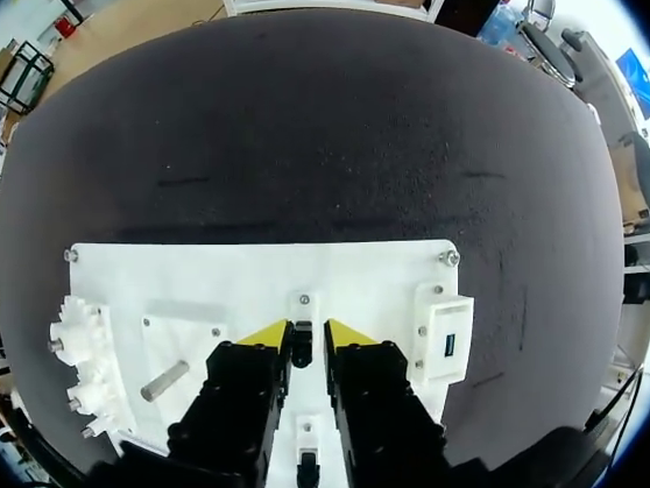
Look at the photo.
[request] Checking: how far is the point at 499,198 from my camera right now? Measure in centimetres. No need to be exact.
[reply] Roughly 15 cm.
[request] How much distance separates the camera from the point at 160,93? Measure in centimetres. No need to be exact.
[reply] About 14 cm.
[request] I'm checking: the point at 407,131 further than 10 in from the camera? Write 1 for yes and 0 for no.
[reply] 0
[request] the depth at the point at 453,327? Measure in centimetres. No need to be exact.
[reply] That's 11 cm.
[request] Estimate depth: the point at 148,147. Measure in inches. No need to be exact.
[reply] About 5 in.
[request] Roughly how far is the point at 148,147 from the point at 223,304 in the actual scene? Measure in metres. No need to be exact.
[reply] About 0.13 m apart.
